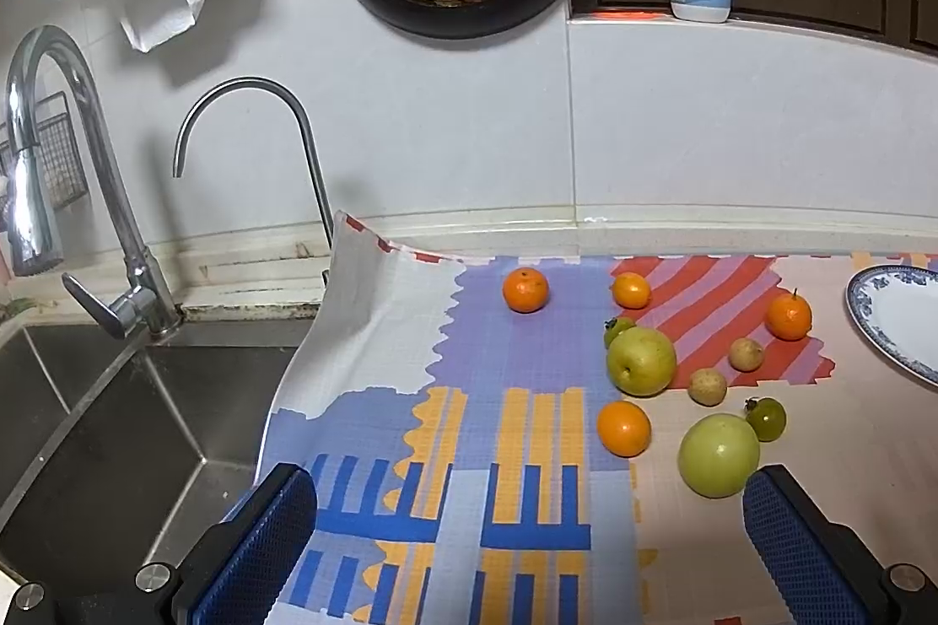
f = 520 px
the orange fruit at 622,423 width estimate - 3.7 cm
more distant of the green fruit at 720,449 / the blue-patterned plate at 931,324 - The blue-patterned plate
